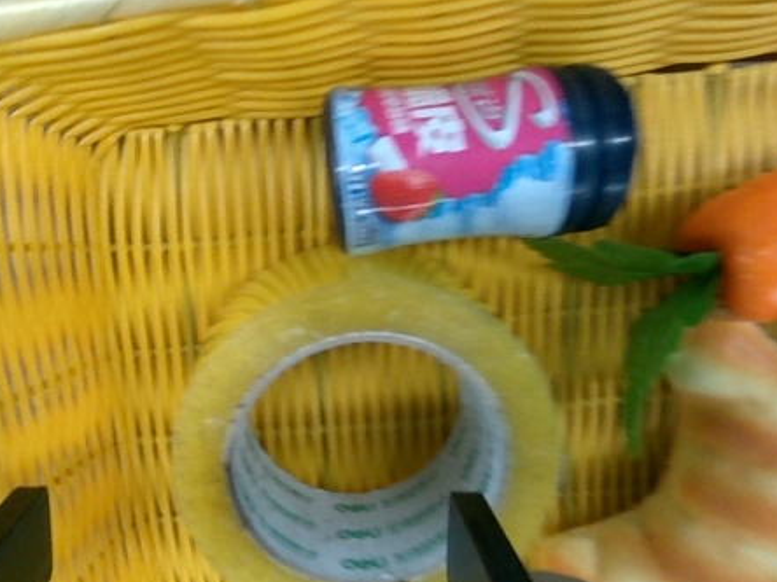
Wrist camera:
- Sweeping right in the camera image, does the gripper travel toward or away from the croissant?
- toward
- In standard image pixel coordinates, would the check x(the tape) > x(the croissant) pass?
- no
